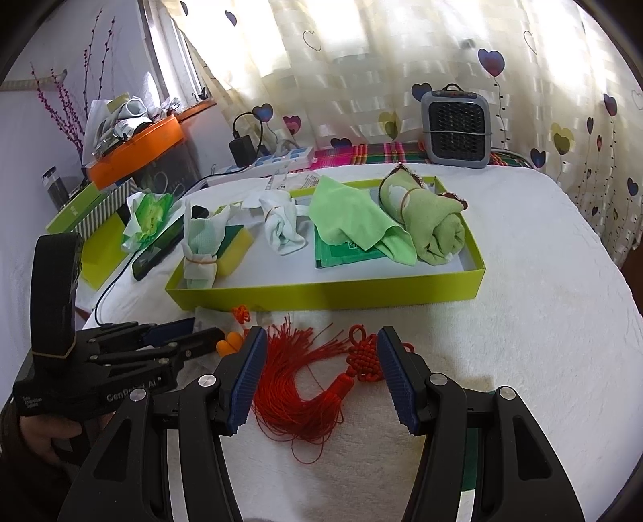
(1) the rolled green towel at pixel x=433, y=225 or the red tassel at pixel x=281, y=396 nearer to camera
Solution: The red tassel is nearer the lens.
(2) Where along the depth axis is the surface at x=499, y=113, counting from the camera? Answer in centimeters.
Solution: It's about 34 cm away.
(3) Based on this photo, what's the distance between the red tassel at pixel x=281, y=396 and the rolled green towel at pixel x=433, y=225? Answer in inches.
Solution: That's roughly 6 in.
